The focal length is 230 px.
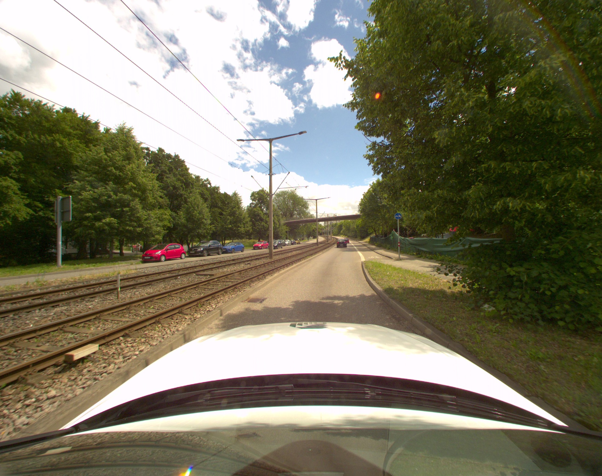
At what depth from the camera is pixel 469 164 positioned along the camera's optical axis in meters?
4.33

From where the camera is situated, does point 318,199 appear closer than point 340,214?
Yes

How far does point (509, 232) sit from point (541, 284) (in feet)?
4.99

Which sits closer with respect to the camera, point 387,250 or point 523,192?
point 523,192

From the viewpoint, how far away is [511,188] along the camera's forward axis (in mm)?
3815

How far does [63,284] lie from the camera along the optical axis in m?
7.95

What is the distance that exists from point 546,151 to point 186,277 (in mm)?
11306

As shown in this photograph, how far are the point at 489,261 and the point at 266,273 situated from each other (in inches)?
346

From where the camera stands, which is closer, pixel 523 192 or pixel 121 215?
pixel 523 192

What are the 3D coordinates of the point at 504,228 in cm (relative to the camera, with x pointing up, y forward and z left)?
(16, 432, -381)

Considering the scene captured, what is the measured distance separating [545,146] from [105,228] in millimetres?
22076

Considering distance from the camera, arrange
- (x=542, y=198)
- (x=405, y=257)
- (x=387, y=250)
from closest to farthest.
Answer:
(x=542, y=198)
(x=405, y=257)
(x=387, y=250)

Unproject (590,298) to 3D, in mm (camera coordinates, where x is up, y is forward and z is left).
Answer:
(-799, 2971, -3766)

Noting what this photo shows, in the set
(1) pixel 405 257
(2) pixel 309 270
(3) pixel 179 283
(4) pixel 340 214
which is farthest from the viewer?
(4) pixel 340 214

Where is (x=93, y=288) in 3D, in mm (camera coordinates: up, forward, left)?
(-1780, 7905, 7416)

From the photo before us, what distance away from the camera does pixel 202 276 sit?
1010cm

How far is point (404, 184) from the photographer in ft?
14.4

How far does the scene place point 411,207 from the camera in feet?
13.7

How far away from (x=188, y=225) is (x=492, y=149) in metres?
28.7

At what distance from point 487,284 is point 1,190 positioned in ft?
87.9

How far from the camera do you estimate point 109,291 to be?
7264mm

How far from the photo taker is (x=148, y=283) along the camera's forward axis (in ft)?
28.2

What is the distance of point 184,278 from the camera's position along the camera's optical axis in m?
9.84
